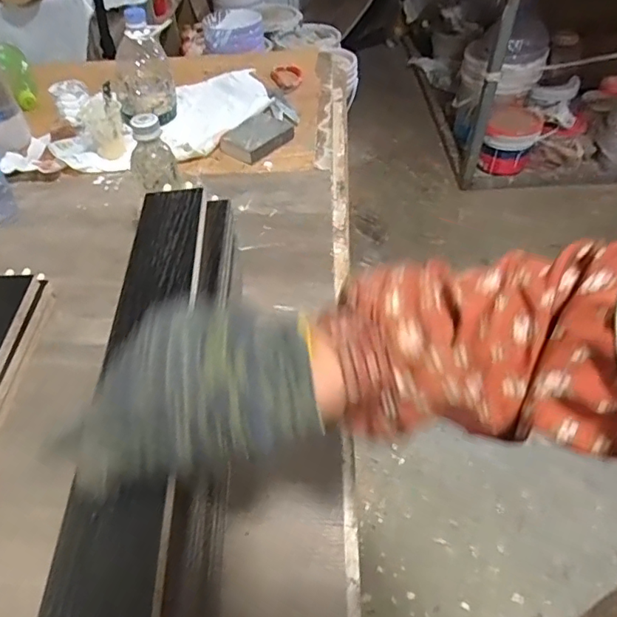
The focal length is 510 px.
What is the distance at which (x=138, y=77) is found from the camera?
79.4cm

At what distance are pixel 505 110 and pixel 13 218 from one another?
187.2 cm

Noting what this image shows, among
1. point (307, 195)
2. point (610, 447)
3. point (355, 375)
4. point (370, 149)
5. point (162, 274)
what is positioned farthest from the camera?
point (370, 149)

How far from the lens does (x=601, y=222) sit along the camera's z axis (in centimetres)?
186.0

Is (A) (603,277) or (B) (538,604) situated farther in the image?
(B) (538,604)

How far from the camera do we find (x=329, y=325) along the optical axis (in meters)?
0.271

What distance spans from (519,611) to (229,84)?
1.229 m

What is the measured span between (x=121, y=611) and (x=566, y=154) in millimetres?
2316

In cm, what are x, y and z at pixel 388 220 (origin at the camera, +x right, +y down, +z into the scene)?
(29.6, -34.4, 205.2)

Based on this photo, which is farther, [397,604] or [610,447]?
[397,604]

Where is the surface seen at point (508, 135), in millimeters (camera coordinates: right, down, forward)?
(735, -652, 2050)

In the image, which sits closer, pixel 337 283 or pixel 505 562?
pixel 337 283

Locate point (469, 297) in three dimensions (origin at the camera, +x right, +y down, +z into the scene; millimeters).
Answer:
(80, -6, 277)

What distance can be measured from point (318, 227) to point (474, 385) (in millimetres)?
411

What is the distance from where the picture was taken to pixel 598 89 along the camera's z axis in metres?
2.288

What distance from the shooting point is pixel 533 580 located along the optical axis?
1.198 m

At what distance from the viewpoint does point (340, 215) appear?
26.87 inches

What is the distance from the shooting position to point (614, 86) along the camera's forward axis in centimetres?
226.5

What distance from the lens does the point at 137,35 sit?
0.762m

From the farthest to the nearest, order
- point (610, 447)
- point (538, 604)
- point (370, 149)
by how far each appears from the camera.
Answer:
point (370, 149), point (538, 604), point (610, 447)

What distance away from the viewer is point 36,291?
0.530m

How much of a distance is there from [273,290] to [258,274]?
3.0cm

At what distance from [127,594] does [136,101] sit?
0.768 m
